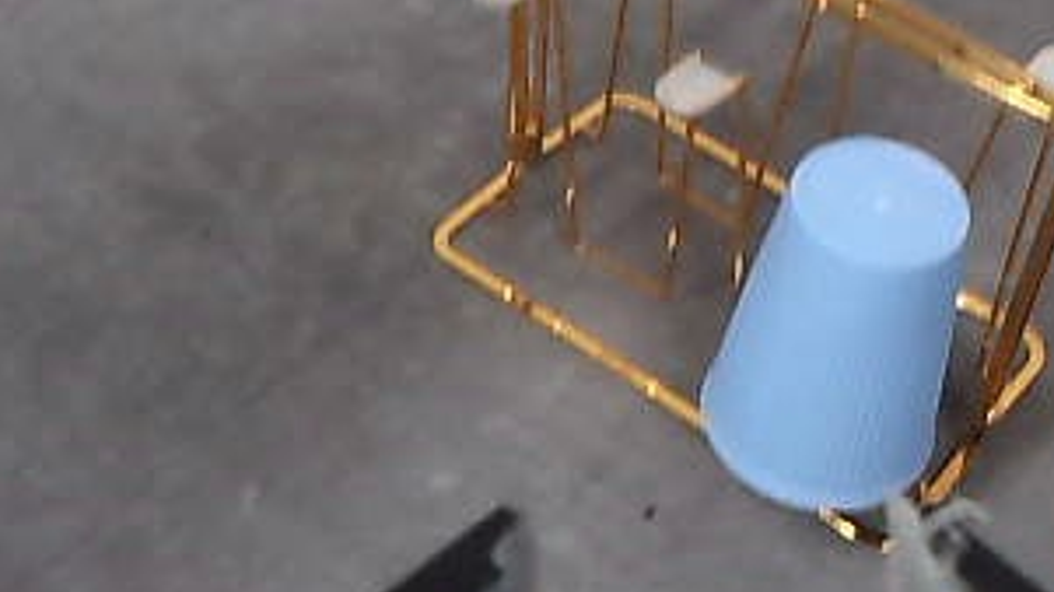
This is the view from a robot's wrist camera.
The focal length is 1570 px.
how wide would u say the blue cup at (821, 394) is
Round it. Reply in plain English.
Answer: Looks like 7cm.
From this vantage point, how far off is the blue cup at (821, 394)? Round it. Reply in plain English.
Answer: Around 49cm.
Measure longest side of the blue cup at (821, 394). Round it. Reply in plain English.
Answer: I'd guess 13cm.
